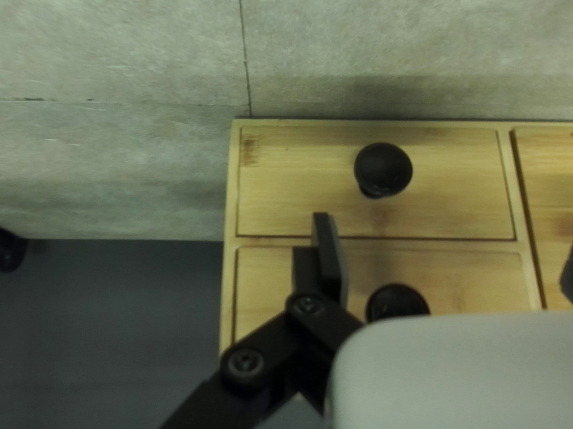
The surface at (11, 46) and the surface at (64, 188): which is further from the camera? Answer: the surface at (64, 188)
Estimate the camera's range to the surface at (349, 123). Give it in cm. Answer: 25.7 cm
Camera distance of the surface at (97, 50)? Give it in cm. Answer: 20.9 cm
